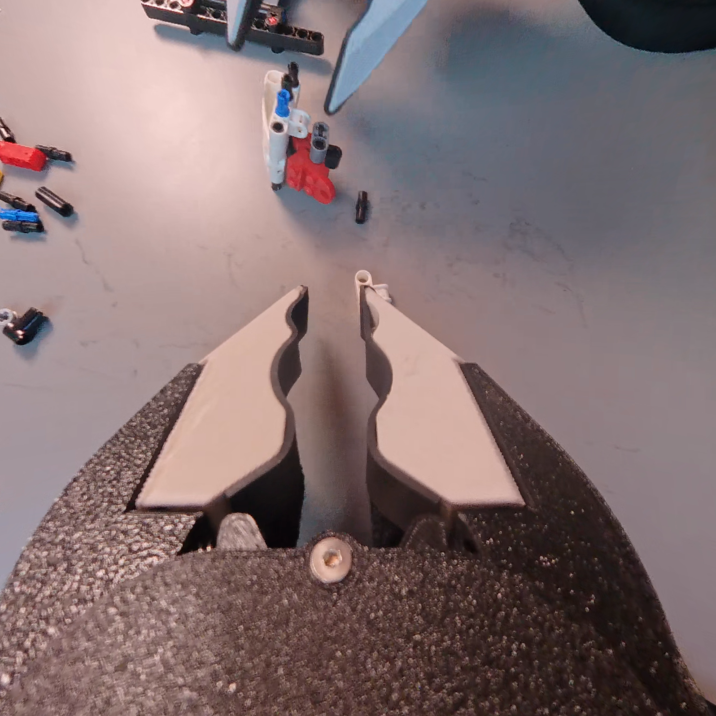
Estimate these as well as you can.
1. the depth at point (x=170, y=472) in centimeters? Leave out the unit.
7
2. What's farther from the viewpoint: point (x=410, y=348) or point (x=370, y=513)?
point (x=370, y=513)
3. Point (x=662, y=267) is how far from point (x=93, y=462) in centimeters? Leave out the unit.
24
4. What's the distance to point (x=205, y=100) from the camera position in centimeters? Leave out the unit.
18
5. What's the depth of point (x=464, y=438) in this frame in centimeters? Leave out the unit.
8
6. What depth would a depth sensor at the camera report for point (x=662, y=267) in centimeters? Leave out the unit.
18
